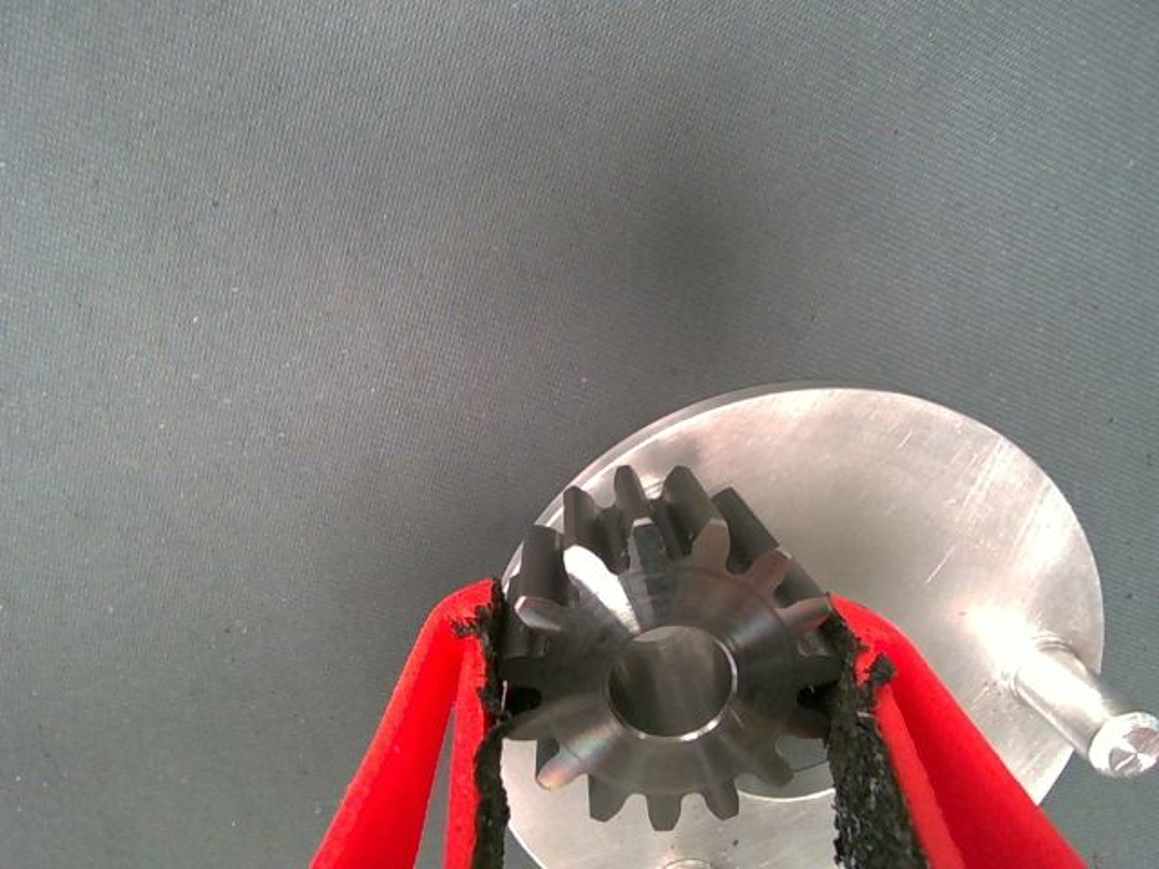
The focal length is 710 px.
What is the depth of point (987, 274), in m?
0.13
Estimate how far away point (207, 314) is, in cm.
12.3
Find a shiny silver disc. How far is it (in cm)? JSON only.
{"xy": [915, 515], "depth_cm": 13.4}
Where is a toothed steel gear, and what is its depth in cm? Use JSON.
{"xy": [661, 647], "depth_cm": 8.5}
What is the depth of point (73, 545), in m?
0.13
